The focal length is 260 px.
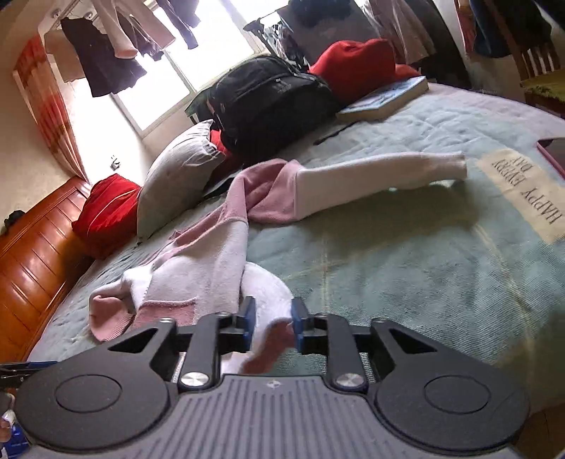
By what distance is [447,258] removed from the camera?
18.2cm

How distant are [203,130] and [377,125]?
0.892m

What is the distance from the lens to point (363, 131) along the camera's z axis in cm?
51.9

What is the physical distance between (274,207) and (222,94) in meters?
0.549

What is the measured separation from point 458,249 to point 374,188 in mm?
120

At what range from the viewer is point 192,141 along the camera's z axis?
945mm

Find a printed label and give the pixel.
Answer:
[522,190]

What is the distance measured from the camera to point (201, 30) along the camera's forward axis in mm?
1926

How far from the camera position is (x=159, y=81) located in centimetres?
222.9

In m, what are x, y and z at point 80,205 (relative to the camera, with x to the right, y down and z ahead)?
(-1.360, -0.262, 1.480)

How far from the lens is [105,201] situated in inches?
47.82

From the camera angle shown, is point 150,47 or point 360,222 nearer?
point 360,222

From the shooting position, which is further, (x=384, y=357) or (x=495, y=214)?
(x=495, y=214)

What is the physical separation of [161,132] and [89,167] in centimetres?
102.3

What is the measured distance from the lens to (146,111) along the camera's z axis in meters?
2.428

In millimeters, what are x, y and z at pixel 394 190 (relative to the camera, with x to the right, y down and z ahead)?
(146, -64, 290)

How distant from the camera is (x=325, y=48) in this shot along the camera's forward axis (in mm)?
1429

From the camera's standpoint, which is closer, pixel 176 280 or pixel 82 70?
pixel 176 280
